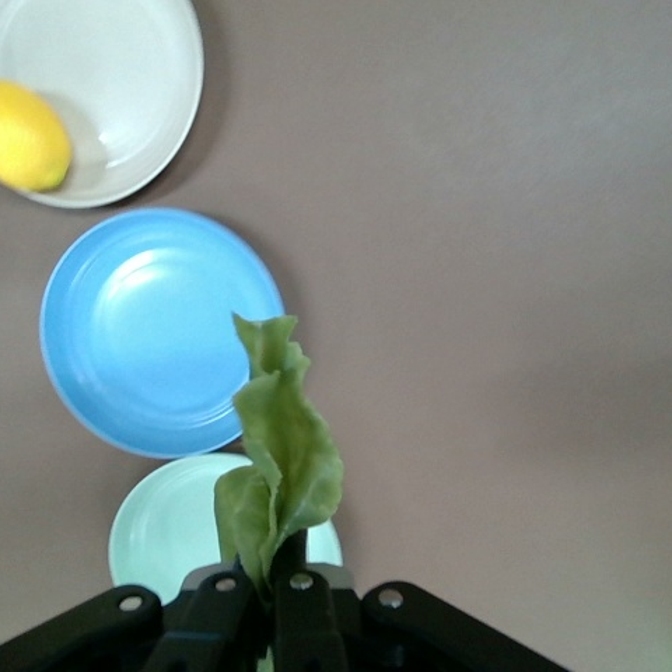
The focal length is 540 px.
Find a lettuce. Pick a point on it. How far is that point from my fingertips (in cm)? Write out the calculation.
Where the fingertips would meet: at (276, 535), depth ≈ 16.4 cm
Lettuce: at (279, 457), depth ≈ 13.6 cm
Forward = object depth − fingertip depth = 13.6 − 16.4 = -2.8 cm
Right of the fingertips ≈ 0.2 cm
Down from the fingertips ≈ -3.0 cm
Distance = √(forward² + right² + down²) = √((-2.8)² + 0.2² + (-3.0)²) = 4.1 cm
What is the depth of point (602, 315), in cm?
41.8
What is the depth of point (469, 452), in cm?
44.9
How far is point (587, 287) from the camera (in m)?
0.415
